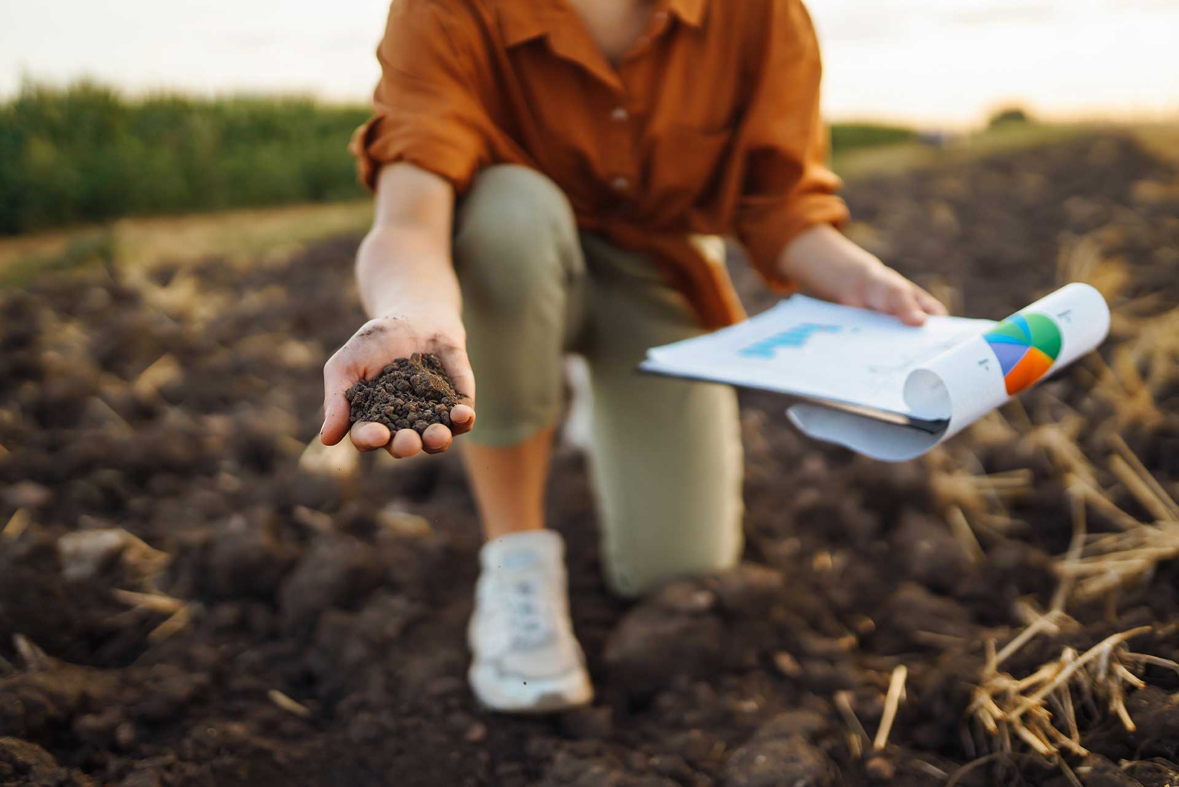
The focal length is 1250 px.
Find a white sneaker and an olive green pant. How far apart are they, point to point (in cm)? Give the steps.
White sneaker: pixel (526, 629), depth: about 102.0 cm
Olive green pant: pixel (631, 410), depth: about 112.6 cm
Gap across the image: about 19.9 cm
Depth gap = 112.6 - 102.0 = 10.6 cm
Straight-line distance = sqrt(gap across the image^2 + depth gap^2) = sqrt(19.9^2 + 10.6^2) = 22.5 cm
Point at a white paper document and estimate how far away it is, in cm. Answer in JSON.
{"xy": [890, 365], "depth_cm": 86.6}
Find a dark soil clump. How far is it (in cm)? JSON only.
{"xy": [406, 394], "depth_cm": 73.6}
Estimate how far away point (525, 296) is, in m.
0.964
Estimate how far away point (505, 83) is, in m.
0.984
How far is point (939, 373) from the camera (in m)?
0.788
